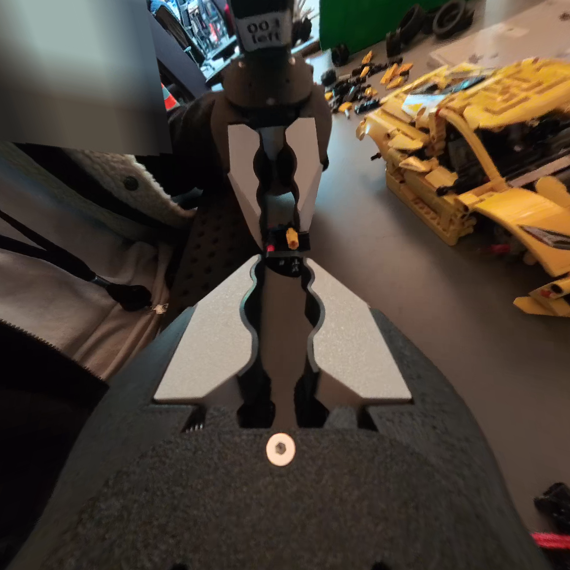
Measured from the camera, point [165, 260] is 32.2 centimetres away.
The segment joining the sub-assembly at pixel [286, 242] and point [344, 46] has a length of 52.4 centimetres.
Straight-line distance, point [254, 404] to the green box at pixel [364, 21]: 66.0 centimetres.
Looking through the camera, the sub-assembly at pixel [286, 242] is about 17.3 centimetres away.
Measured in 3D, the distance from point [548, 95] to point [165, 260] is 37.3 centimetres.
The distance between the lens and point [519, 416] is 12.2 centimetres.
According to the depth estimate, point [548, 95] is 14.1 centimetres from the camera.
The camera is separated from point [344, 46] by 45.7 centimetres.
